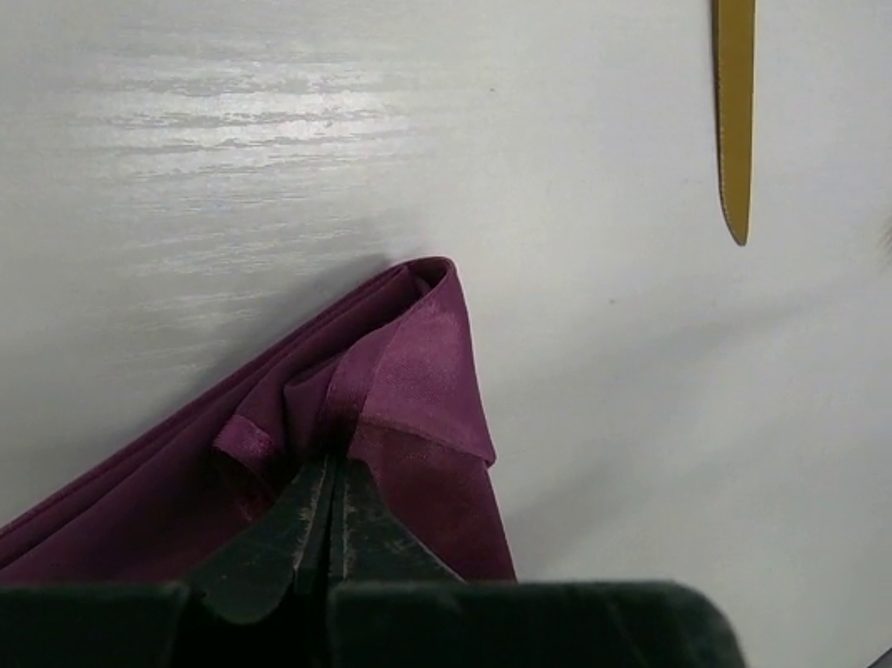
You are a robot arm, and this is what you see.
**Question:** The gold blade at 737,165 closer than 300 millimetres to the fingertips?
**Answer:** Yes.

